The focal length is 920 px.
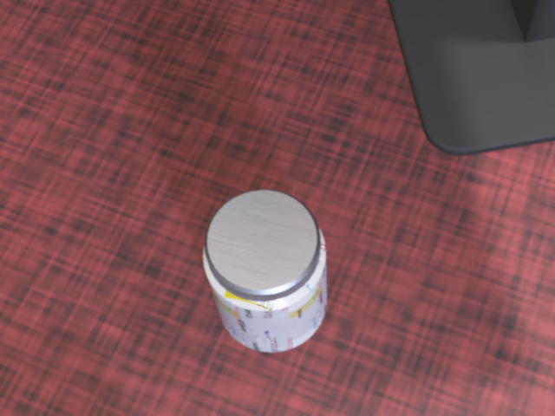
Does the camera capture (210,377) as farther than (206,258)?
Yes

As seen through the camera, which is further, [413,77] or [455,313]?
[413,77]

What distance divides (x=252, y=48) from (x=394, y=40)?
0.110 meters

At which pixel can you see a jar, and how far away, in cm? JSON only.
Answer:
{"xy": [266, 269], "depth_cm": 52.1}

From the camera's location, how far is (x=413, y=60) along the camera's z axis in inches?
27.26

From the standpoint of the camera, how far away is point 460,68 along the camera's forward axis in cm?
68.7

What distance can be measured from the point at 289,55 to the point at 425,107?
0.116 metres

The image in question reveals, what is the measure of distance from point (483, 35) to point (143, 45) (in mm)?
264

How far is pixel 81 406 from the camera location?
0.597 meters

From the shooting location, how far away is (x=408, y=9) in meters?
0.714

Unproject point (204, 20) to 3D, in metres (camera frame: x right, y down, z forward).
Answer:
(-0.058, -0.150, 0.733)

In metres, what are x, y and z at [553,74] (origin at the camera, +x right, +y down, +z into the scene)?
(0.204, -0.099, 0.680)

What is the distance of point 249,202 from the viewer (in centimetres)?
54.1

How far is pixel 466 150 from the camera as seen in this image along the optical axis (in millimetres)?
656

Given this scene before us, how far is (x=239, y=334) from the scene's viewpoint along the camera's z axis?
58.5 centimetres

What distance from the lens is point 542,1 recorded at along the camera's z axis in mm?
651

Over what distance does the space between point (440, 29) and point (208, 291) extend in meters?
0.269

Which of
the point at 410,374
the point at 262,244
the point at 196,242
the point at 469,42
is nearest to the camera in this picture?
the point at 262,244
